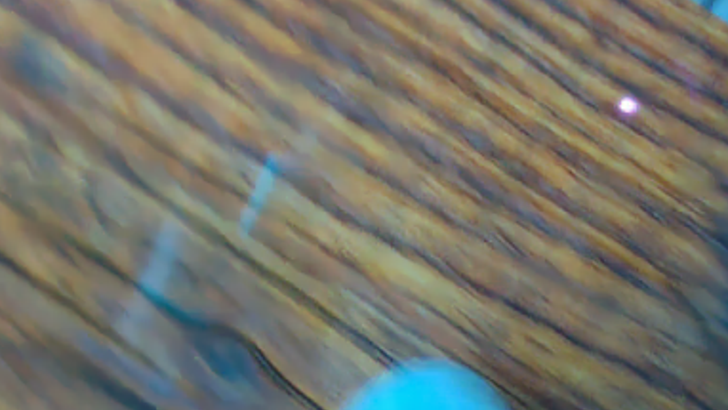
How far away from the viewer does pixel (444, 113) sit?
44.3 cm

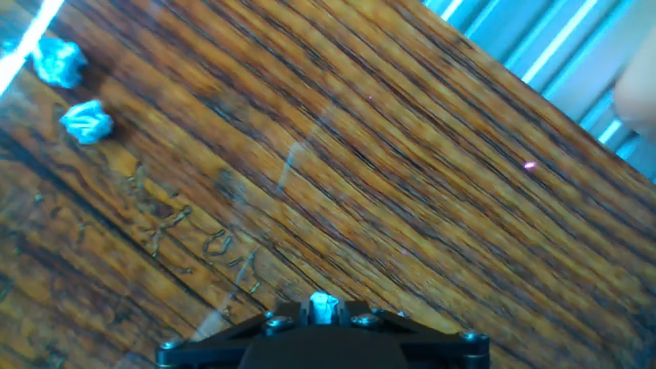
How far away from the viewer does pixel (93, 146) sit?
37.3 cm

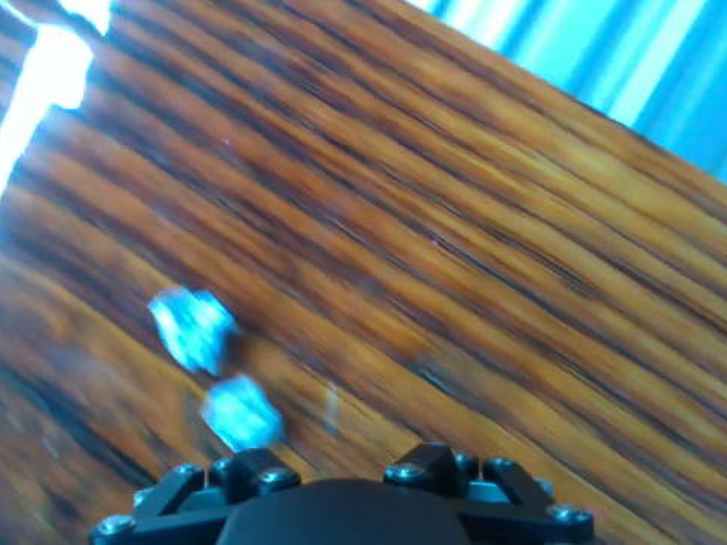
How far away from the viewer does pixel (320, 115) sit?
35.1 cm

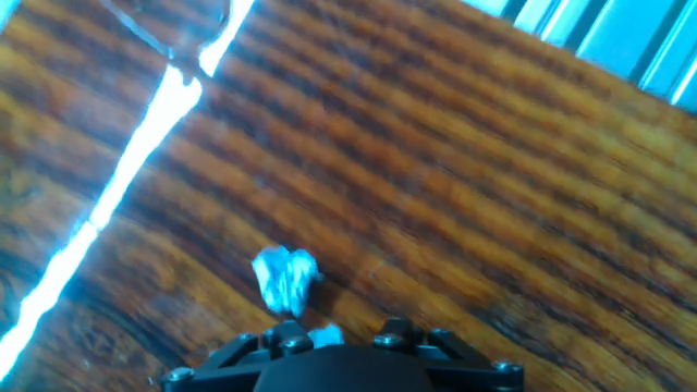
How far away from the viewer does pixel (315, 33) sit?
30.2 cm

